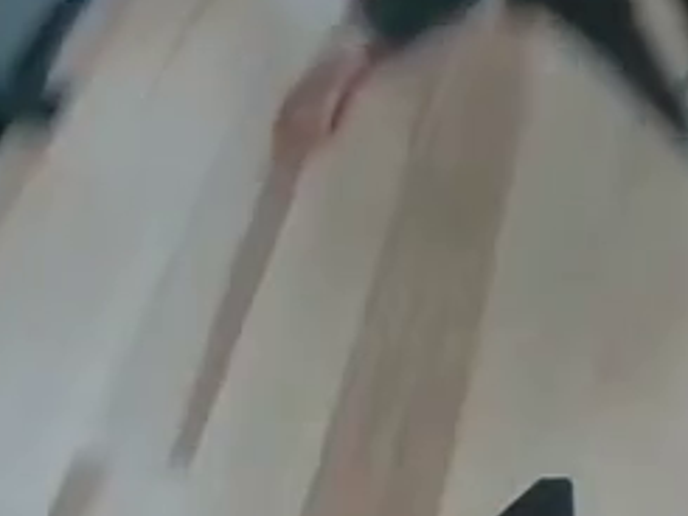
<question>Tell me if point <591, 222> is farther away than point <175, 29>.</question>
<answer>nope</answer>
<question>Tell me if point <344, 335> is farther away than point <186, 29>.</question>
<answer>nope</answer>
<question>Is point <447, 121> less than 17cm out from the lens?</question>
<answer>nope</answer>
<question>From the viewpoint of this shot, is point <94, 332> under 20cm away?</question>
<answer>nope</answer>
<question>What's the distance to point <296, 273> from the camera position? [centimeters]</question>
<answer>approximately 37.6cm</answer>
